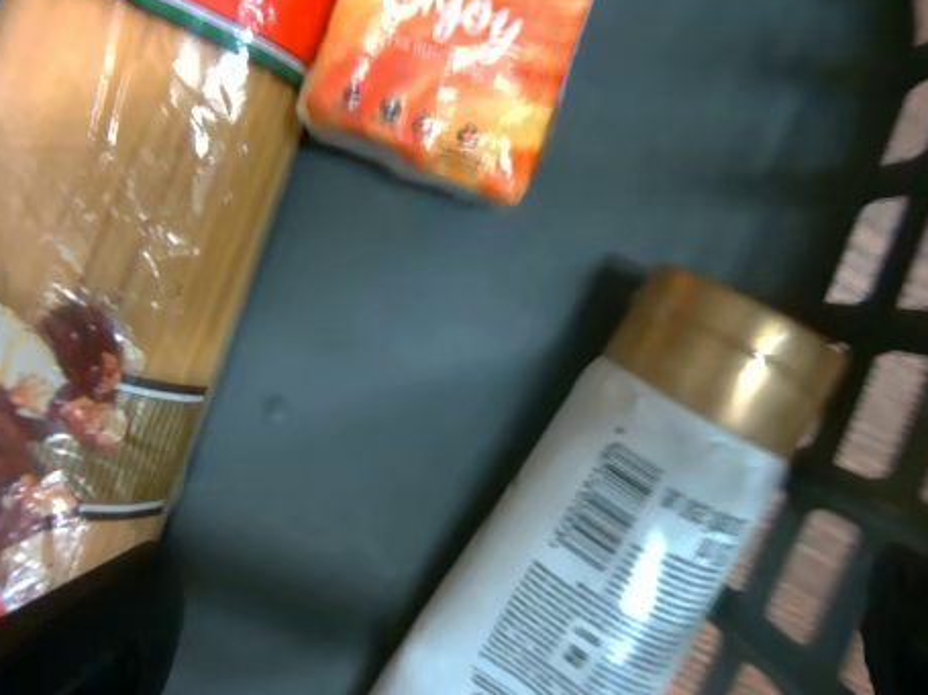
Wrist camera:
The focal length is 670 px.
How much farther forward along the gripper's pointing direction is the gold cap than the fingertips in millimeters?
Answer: 51 millimetres
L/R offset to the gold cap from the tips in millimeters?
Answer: Right by 44 millimetres
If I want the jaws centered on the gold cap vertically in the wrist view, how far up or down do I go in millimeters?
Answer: Up by 11 millimetres
